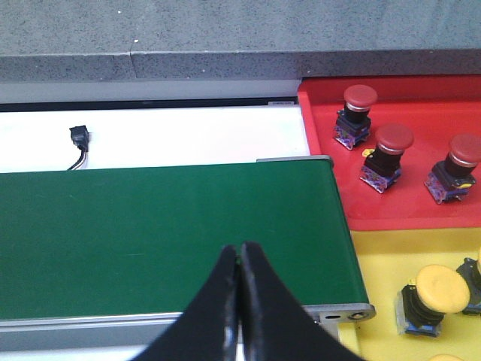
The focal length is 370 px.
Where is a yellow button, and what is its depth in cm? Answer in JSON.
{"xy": [443, 289], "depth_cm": 27.9}
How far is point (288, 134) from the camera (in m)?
0.502
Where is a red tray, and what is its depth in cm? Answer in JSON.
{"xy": [440, 107], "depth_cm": 52.3}
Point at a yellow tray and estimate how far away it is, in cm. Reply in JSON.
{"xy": [391, 256], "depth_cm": 37.8}
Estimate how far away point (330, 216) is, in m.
0.333
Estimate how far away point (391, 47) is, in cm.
46.3
